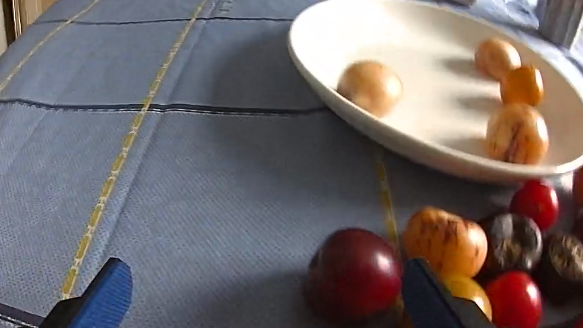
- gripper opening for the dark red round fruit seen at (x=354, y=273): 4 cm.
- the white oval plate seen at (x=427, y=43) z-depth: 32 cm.
